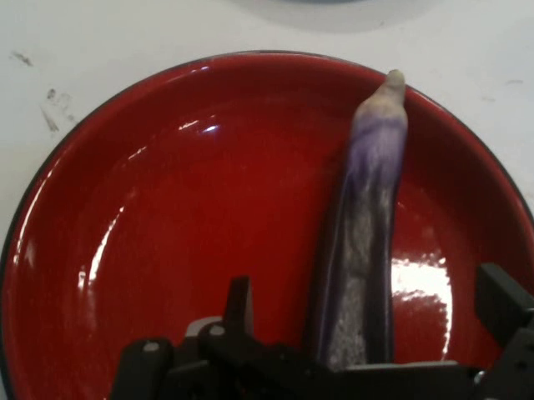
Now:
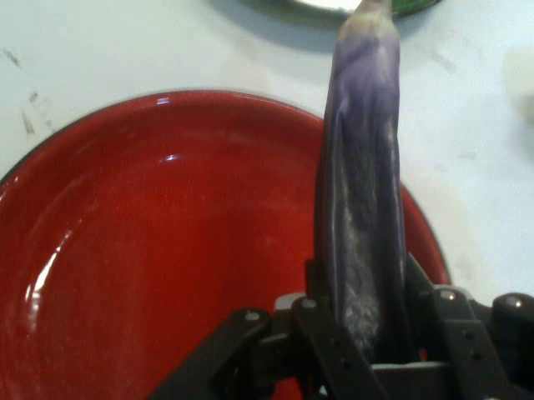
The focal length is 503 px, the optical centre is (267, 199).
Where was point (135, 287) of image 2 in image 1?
[190, 267]
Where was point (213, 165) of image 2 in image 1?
[246, 132]
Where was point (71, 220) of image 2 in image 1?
[112, 211]
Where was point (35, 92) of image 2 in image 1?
[52, 89]
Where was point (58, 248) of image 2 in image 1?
[104, 240]
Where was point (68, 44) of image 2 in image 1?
[76, 35]
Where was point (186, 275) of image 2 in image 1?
[239, 248]
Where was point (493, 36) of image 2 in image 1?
out of view
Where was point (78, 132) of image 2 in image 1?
[104, 117]
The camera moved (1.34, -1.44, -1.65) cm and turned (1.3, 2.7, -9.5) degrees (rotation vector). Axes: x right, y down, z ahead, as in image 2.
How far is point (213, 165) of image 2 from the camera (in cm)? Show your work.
Same point in image 1: (246, 132)
Lens distortion: small
Corrected for the turn = (246, 132) rotated by (-1.3, -2.7, 9.5) degrees = (233, 139)
Shift in y = 139 - 165 = -26 px
Pixels from centre = 139 - 199 = -60 px
Depth = (focal length * move down - pixels from centre * move ahead) / shift = (503 * (-1.44) - (-60) * (-1.65)) / (-26) = (-724.32 - 99) / (-26) = -823.32 / (-26) = 31.7 cm
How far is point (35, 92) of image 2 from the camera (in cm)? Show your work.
Same point in image 1: (52, 89)
Lens distortion: small
Corrected for the turn = (52, 89) rotated by (-1.3, -2.7, 9.5) degrees = (45, 62)
Shift in y = 62 - 92 = -30 px
Pixels from centre = 62 - 199 = -137 px
Depth = (focal length * move down - pixels from centre * move ahead) / shift = (503 * (-1.44) - (-137) * (-1.65)) / (-30) = (-724.32 - 226.05) / (-30) = -950.37 / (-30) = 31.7 cm
